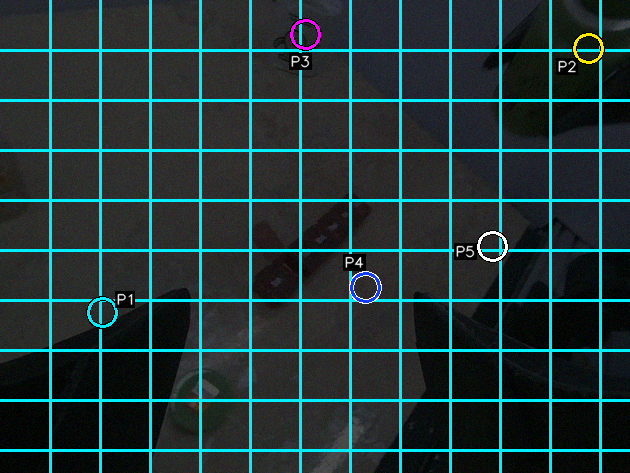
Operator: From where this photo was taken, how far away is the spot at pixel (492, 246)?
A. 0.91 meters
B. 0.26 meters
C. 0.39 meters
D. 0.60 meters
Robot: D. 0.60 meters
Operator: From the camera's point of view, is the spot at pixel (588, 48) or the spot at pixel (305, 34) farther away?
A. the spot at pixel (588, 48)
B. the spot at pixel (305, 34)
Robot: B. the spot at pixel (305, 34)
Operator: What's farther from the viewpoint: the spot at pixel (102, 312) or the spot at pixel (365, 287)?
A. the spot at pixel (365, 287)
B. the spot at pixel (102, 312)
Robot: A. the spot at pixel (365, 287)
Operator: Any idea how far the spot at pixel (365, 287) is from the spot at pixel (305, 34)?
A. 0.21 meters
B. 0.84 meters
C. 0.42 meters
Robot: C. 0.42 meters
